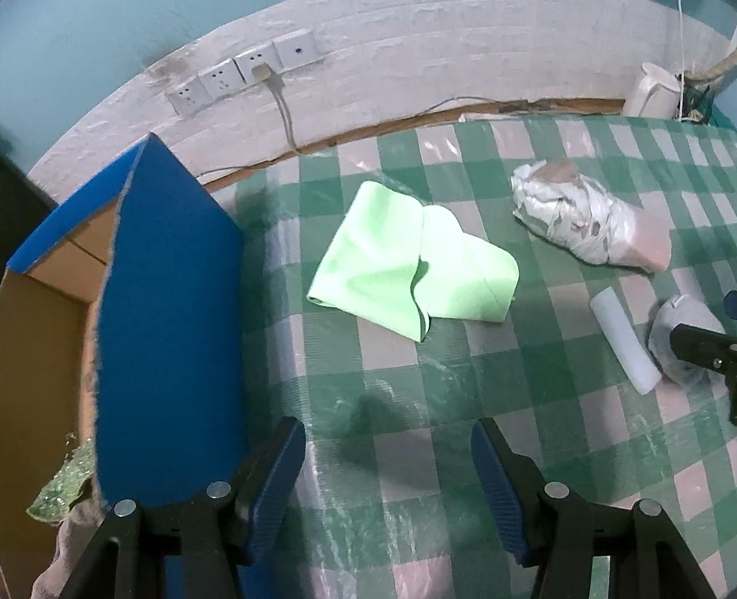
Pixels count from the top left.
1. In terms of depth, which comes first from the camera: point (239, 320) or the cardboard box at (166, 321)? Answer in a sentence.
Of point (239, 320) and the cardboard box at (166, 321), the shallower in depth is the cardboard box at (166, 321).
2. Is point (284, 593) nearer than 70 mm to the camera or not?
No.
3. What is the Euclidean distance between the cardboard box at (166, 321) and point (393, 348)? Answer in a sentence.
distance from the cardboard box at (166, 321) to point (393, 348) is roughly 117 mm
